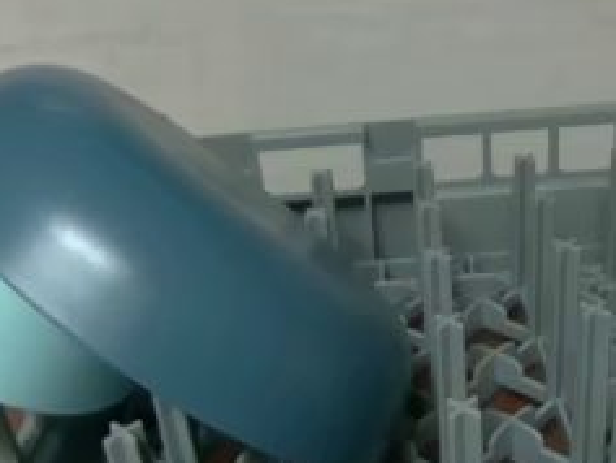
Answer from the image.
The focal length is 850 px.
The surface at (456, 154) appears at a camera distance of 49.3 centimeters.
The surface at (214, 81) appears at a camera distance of 59.5 centimeters.
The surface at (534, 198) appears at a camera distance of 47.7 centimeters.
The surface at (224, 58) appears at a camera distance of 58.9 centimeters.
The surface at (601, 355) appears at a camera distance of 30.0 centimeters.
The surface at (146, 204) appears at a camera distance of 25.0 centimeters.
